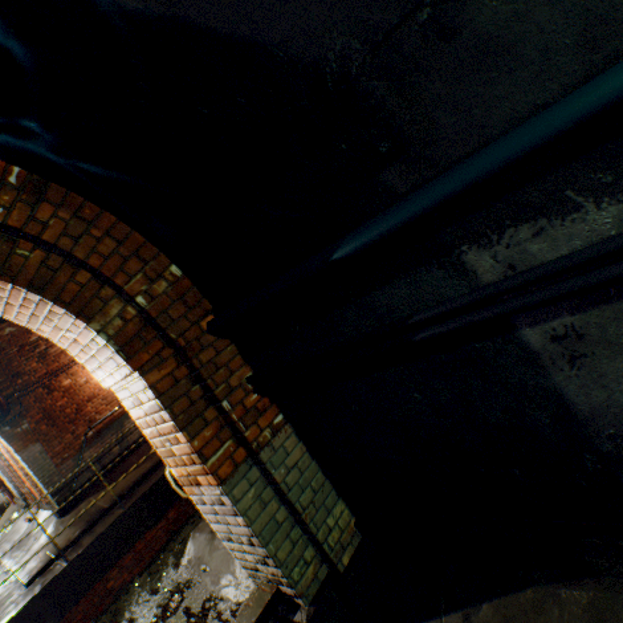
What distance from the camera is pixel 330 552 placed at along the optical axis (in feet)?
10.9

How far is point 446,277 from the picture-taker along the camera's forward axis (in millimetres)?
2022

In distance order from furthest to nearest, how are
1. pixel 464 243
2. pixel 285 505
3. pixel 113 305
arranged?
pixel 285 505 > pixel 113 305 > pixel 464 243

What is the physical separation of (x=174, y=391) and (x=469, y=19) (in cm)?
277

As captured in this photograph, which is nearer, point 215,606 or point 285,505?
point 285,505

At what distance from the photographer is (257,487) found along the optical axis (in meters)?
3.27

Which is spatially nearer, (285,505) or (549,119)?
(549,119)

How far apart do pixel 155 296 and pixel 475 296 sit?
7.04ft

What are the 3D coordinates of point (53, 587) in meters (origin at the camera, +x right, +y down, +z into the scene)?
(-4.81, 5.09, 8.51)

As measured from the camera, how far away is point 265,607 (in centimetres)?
329

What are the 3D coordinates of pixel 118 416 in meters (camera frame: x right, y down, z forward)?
(-5.32, 2.82, 12.12)

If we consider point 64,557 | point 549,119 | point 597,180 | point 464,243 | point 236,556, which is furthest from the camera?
point 64,557

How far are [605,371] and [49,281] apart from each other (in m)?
3.12

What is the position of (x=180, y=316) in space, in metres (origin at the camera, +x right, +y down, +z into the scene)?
(-0.94, 0.01, 3.08)

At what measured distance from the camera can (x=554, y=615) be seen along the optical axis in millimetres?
2350

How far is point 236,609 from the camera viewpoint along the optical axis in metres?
4.36

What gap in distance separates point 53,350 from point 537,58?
507 inches

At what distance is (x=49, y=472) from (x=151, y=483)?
2.70 metres

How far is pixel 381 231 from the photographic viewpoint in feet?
6.25

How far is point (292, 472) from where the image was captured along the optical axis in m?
3.31

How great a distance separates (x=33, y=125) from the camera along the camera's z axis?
7.63ft

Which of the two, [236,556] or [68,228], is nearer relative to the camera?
[68,228]

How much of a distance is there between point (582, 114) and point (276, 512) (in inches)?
123
